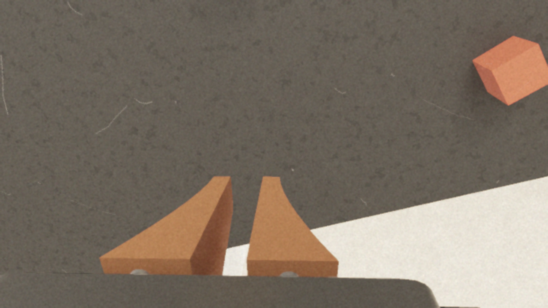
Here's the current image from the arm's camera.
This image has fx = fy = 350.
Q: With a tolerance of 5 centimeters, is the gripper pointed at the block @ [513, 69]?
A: no
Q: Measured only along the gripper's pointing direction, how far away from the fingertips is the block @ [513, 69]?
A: Around 0.016 meters forward.
